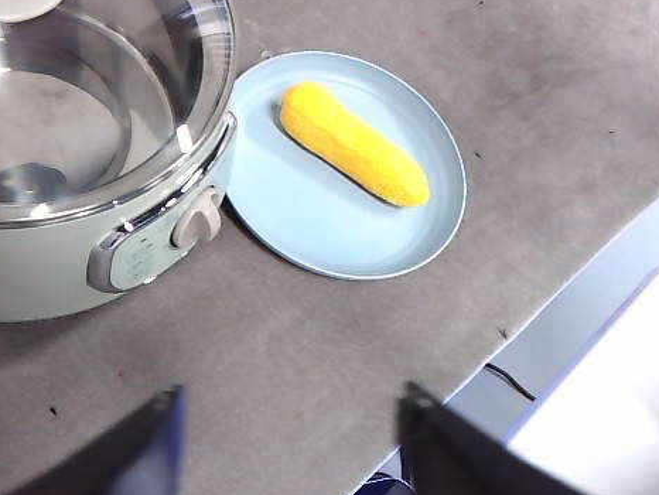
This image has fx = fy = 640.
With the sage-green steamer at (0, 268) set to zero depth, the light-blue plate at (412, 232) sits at 19.4cm.
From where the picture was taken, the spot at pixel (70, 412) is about 37.2cm away.
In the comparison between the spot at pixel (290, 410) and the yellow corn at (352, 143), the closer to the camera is the spot at pixel (290, 410).
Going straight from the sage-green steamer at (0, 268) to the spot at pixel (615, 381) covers 48.7cm.
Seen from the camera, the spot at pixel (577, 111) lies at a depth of 62.2cm.
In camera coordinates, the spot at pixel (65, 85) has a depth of 42.5cm.
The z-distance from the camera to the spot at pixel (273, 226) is 46.5cm.
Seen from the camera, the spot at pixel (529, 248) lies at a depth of 53.3cm.
